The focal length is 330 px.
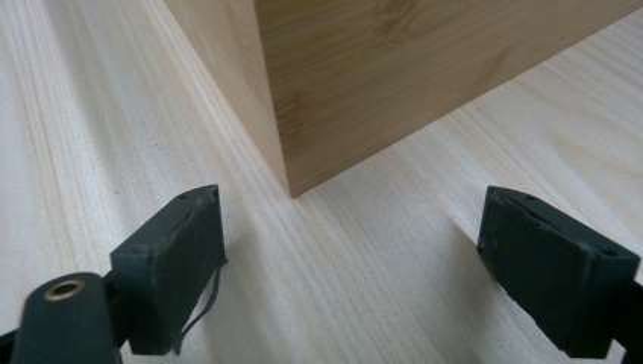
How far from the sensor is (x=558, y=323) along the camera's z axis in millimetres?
65

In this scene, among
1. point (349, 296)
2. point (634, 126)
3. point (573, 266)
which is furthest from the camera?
point (634, 126)

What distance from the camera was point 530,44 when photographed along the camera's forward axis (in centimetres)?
11.9

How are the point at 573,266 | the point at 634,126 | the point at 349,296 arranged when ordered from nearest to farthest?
the point at 573,266 → the point at 349,296 → the point at 634,126

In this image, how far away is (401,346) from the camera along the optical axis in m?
0.089

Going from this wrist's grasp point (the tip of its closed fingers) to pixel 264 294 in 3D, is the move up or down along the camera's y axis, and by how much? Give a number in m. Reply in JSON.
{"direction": "down", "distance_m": 0.025}

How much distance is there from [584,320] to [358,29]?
0.230 ft

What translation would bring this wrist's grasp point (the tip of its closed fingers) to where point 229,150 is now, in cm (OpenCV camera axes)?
(-4.2, -2.0, 0.8)

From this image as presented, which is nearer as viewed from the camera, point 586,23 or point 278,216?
point 278,216

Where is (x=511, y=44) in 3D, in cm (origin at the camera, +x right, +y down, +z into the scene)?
(6.5, -4.7, 11.1)

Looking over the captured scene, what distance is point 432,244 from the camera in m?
0.103

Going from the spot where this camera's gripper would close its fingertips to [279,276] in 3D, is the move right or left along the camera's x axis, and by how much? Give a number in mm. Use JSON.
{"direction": "left", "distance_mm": 21}

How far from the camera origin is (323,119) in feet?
0.277

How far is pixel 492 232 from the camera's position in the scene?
8.5cm

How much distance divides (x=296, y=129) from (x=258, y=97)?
1.2cm

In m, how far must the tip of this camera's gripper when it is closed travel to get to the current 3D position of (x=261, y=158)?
0.035

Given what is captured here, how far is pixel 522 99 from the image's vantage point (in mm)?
131

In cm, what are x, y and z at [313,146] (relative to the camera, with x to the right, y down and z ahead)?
(-0.2, -1.0, 9.2)

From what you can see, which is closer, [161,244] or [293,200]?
[161,244]

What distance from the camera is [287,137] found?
8.1 centimetres

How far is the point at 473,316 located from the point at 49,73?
18.8cm

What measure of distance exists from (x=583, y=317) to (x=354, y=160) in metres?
0.072

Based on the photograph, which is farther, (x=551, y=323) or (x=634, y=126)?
(x=634, y=126)

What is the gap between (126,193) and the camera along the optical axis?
11.3 cm

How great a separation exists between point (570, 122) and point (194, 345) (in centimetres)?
15.2

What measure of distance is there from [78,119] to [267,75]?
108 mm

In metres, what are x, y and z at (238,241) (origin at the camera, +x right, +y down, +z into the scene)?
(-0.026, 0.019, 0.104)
